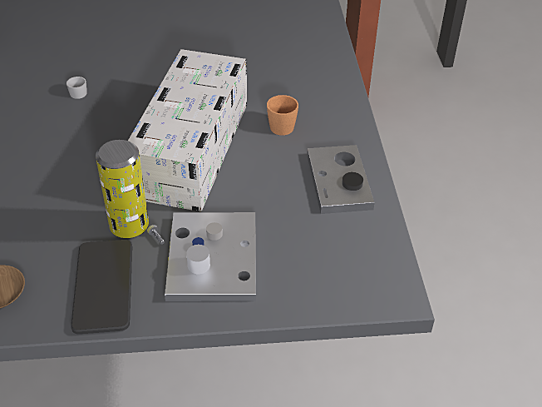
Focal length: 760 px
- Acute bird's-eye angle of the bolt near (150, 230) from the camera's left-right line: 56°
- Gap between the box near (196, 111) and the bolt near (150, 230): 4.7 centimetres
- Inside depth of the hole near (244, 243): 0.5 centimetres
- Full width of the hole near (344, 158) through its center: 3.1 centimetres
